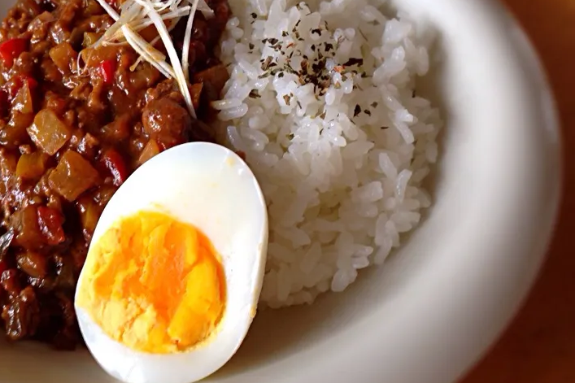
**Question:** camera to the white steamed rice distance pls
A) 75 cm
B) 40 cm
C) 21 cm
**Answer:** C) 21 cm

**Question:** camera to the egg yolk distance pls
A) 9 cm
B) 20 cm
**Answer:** B) 20 cm

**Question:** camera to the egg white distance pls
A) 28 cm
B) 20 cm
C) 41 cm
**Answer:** B) 20 cm

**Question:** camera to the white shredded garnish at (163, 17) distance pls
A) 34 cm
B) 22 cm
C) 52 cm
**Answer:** B) 22 cm

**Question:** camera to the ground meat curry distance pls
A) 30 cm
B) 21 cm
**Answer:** B) 21 cm

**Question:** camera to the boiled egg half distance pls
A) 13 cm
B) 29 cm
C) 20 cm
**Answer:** C) 20 cm

